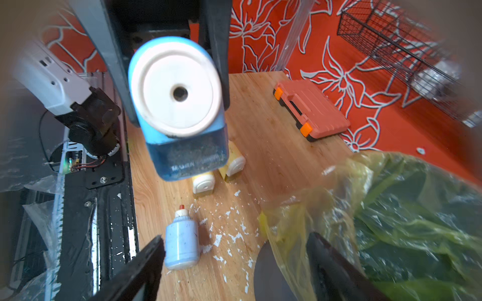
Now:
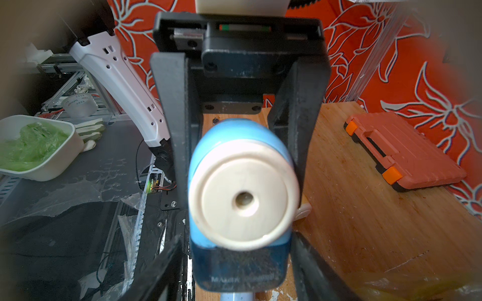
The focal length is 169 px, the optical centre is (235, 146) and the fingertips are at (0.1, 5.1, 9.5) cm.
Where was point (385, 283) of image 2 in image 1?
[293, 199]
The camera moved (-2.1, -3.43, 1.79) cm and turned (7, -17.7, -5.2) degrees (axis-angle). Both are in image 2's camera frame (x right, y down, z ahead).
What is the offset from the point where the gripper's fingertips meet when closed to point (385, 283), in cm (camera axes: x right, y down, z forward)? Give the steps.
Same point in image 1: (293, 199)
Lens distortion: small, but non-square pixels can throw off triangulation
Estimated depth: about 22.3 cm
Right of the camera: about 19.9 cm
Down from the camera: about 16.9 cm
Offset = (right, down, depth) - fingertips = (19.9, 16.9, 22.3) - (0.1, 5.1, 9.5) = (19.8, 11.8, 12.8) cm
If I closed now, would that point be between the fingertips? no
